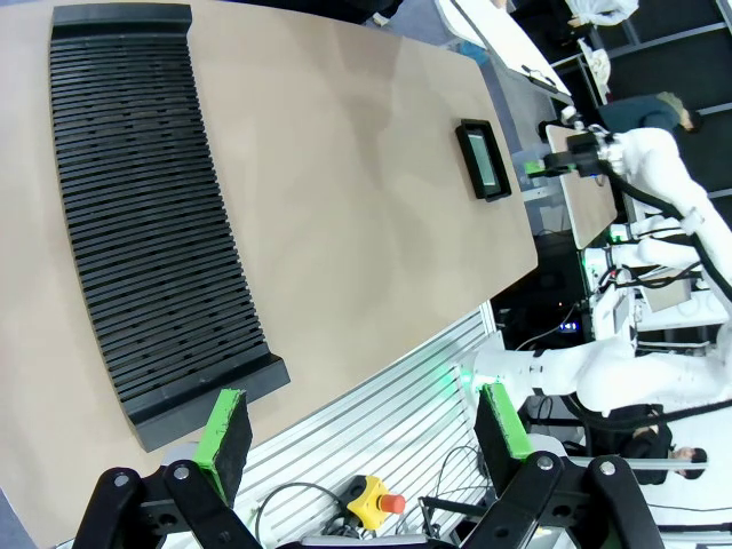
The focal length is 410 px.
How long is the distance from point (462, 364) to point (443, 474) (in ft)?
0.915

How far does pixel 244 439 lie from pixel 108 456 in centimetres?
31.9

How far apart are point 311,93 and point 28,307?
19.18 inches

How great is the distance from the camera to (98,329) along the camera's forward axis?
0.336 metres

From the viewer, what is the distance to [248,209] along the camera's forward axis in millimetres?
493

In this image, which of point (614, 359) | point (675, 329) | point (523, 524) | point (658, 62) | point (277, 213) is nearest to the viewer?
point (523, 524)

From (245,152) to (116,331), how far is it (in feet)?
0.898

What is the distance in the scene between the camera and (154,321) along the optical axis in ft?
1.232

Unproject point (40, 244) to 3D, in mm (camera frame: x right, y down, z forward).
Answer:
(-309, -35, 308)

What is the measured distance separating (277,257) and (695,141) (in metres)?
4.761

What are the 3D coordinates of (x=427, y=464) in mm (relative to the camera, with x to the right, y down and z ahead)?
(142, 424, 885)

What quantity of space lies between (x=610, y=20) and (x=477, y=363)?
8.032ft

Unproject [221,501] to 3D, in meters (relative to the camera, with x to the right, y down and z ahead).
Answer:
(-0.035, 0.053, 0.086)

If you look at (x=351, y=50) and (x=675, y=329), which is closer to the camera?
(x=351, y=50)

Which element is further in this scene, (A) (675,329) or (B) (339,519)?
(A) (675,329)

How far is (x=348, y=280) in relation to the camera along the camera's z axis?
0.592m

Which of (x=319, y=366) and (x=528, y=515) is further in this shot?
(x=319, y=366)

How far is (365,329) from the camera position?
603 mm

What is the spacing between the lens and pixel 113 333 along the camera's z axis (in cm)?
34.5

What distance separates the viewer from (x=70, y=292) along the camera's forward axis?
324mm

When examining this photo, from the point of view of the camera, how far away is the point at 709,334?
12.115ft

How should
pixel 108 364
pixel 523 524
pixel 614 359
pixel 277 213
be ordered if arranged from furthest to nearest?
pixel 614 359 > pixel 277 213 > pixel 108 364 > pixel 523 524

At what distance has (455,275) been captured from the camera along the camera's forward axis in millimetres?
777
